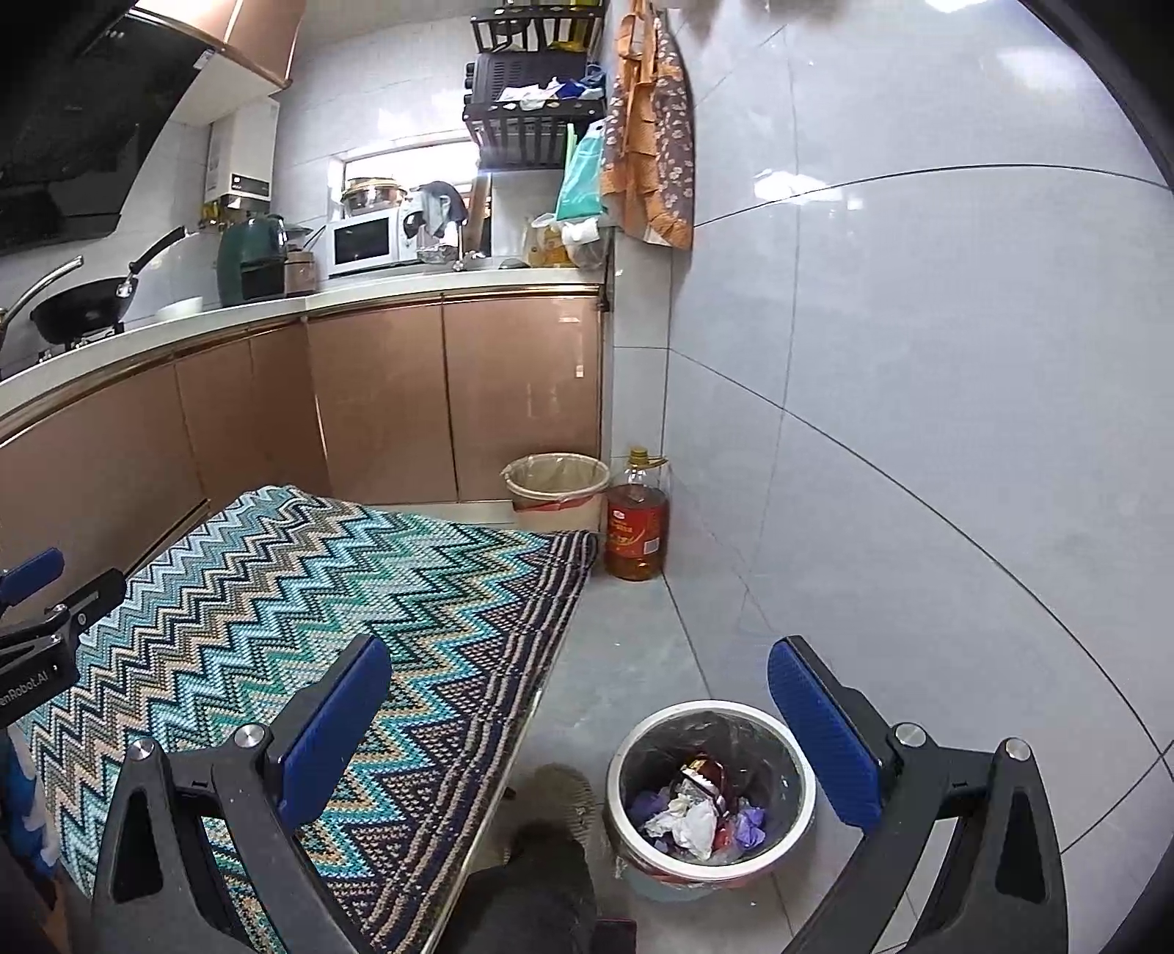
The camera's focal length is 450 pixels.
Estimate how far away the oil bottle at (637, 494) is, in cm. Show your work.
Actual size: about 36.3 cm
Endpoints: (634, 580), (639, 447)
Size in pixels = sqrt((639 - 634)^2 + (580 - 447)^2) = 133 px
Depth = focal length * actual size / size in pixels = 450 * 36.3 / 133 = 122.8 cm
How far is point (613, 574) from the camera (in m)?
1.245
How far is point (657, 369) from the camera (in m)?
1.104
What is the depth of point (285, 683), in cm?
30.1
